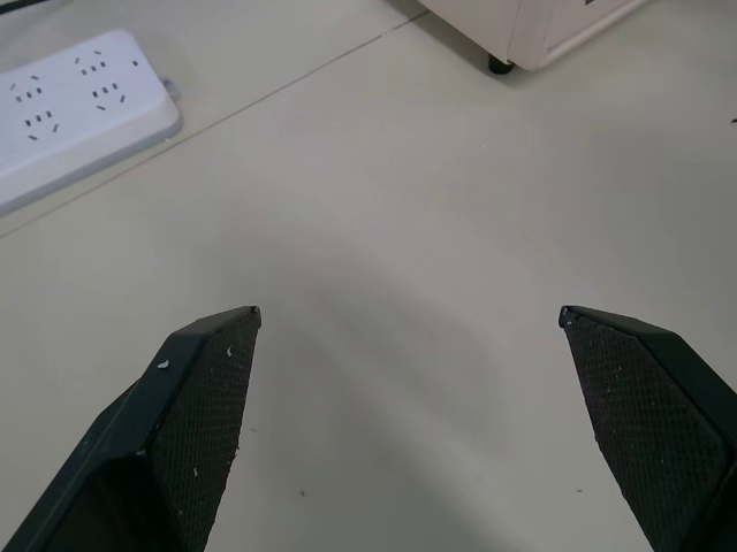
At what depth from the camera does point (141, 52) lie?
0.284m

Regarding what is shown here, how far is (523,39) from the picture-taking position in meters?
0.254

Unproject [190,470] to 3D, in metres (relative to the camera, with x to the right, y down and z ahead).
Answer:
(-0.026, 0.029, 0.066)

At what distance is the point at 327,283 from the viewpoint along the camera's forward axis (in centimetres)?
22.2

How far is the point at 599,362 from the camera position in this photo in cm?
8.7

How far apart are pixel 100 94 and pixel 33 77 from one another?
5.1cm

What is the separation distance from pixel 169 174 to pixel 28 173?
0.081 meters

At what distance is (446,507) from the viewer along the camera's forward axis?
0.164 metres

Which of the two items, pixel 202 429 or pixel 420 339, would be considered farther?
pixel 420 339

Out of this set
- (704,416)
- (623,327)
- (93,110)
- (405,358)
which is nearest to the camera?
(704,416)

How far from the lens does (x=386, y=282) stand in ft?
0.725

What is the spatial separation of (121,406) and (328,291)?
0.514 ft

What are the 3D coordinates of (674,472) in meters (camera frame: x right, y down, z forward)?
(0.045, 0.028, 0.065)

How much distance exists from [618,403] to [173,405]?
0.074m

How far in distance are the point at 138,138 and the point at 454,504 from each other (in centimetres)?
26.8

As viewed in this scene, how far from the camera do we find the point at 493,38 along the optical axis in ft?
0.877

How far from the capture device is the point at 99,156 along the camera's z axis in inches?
10.82

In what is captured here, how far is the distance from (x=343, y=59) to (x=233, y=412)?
0.910 ft

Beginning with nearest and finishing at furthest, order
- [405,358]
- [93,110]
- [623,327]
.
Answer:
[623,327]
[405,358]
[93,110]

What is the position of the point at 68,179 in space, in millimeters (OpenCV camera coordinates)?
(-180, -59, 269)

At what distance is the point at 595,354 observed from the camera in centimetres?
8.9

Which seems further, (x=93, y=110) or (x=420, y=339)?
(x=93, y=110)

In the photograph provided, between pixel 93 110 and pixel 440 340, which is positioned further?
pixel 93 110
